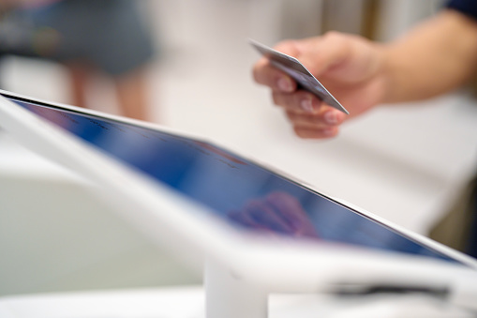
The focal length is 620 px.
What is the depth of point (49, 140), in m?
0.349
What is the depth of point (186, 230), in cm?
31.0
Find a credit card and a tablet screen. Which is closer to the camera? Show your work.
Credit card: at (298, 74), depth ≈ 43.6 cm
Tablet screen: at (231, 184), depth ≈ 39.2 cm
Compare the depths: 39.2 < 43.6
Answer: tablet screen
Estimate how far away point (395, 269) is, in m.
0.353
